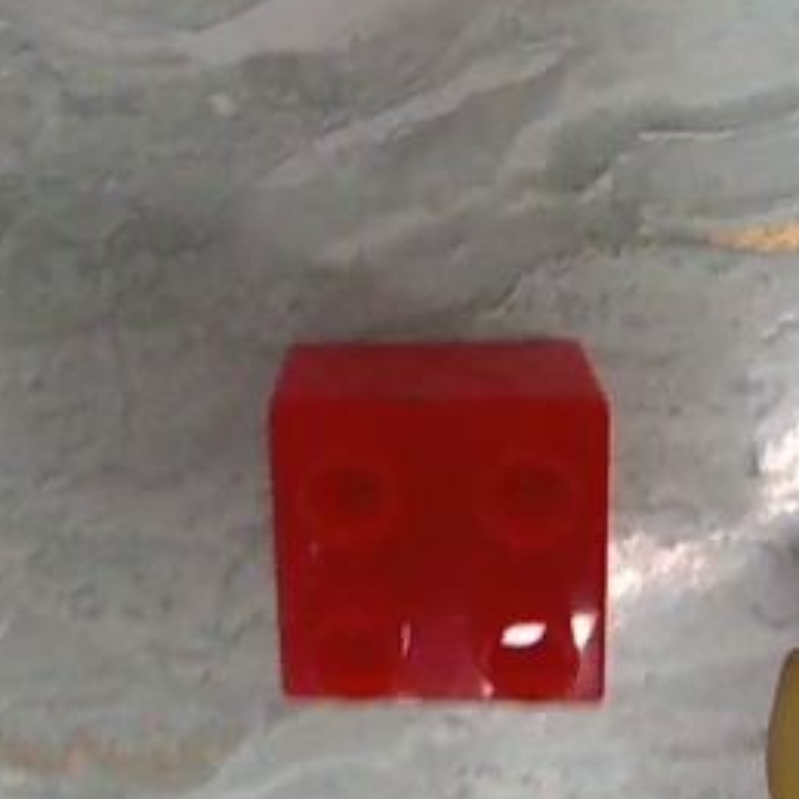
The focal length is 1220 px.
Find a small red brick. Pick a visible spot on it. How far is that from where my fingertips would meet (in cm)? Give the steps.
Where the fingertips would meet: pixel (306, 726), depth ~ 9.3 cm
Small red brick: pixel (439, 522), depth ~ 11.3 cm
Forward = object depth - fingertip depth = 11.3 - 9.3 = 2.0 cm
Right of the fingertips ~ 1.3 cm
Down from the fingertips ~ -1.2 cm
Straight-line distance = sqrt(forward**2 + right**2 + down**2) = sqrt(2.0**2 + 1.3**2 + (-1.2)**2) = 2.7 cm
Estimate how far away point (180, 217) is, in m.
0.129
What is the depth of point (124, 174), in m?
0.129
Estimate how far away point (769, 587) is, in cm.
13.2
